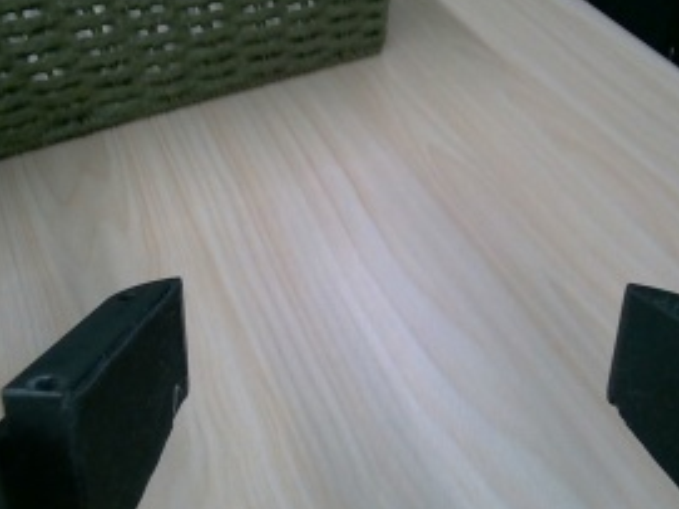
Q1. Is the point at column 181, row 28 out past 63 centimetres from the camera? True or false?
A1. False

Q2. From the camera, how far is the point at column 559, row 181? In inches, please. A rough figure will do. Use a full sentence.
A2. From the viewpoint of this photo, the point at column 559, row 181 is 11 inches away.

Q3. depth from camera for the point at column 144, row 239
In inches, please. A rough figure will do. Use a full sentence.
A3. Relative to the camera, the point at column 144, row 239 sits at a depth of 10 inches.

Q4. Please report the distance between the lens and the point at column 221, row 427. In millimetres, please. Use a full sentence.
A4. In this image, the depth of the point at column 221, row 427 is roughly 205 millimetres.

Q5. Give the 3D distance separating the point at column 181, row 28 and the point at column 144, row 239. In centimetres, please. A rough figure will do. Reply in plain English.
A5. Straight-line distance, the point at column 181, row 28 to the point at column 144, row 239: 11 centimetres.

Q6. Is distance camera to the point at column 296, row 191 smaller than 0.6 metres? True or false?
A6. True

